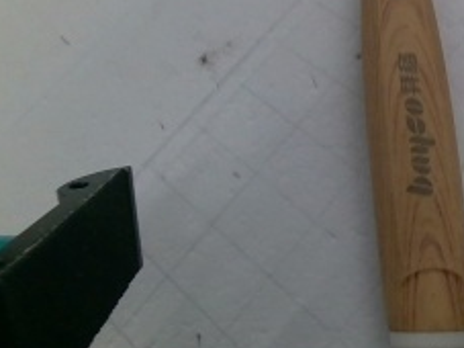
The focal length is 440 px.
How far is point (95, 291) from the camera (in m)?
0.08
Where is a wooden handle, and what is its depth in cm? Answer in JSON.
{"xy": [426, 256], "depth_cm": 10.4}
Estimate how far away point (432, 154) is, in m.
0.11
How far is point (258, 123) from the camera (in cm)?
14.2
